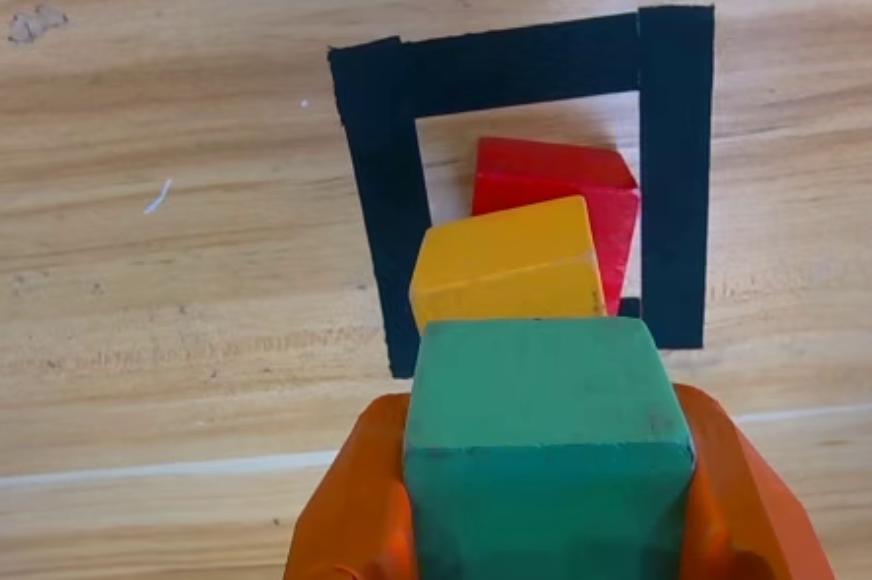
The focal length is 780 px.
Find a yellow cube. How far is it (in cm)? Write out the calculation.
Position in the image: (510, 264)
Endpoints: (410, 288), (596, 253)
Size in pixels = sqrt((596 - 410)^2 + (288 - 253)^2) = 189 px
Actual size ≈ 3.8 cm
Depth = focal length * actual size / size in pixels = 780 * 3.8 / 189 = 15.7 cm
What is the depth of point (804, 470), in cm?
27.6
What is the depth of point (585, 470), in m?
0.11
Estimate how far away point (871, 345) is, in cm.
25.0
